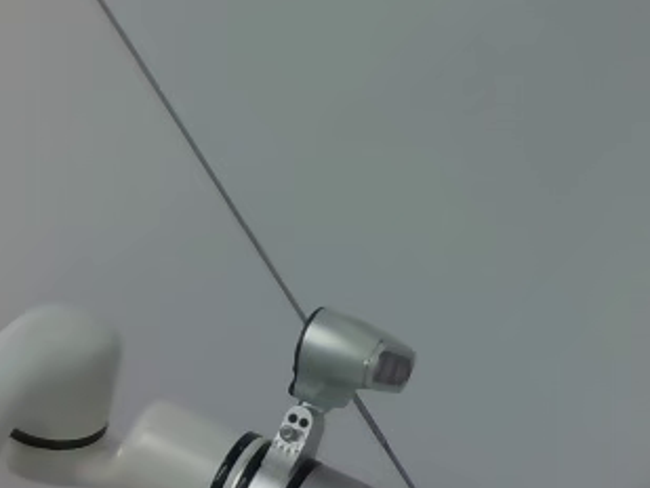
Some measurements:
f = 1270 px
1. For this image, determine the depth of the spot at (9, 62). Roughly is fine. Write numbers in words.
eight hundred seventy-one millimetres
2. distance from camera to the spot at (552, 335)? Roughly is fine. Write numbers in words.
nine hundred twenty-five millimetres
3. What's the z-distance of the spot at (289, 308) from the camera? Roughly is fine. Write numbers in words.
eight hundred ninety-two millimetres
4. Compute the depth of the spot at (571, 106) in camera coordinates. Roughly is fine. Write numbers in words.
nine hundred thirty-seven millimetres
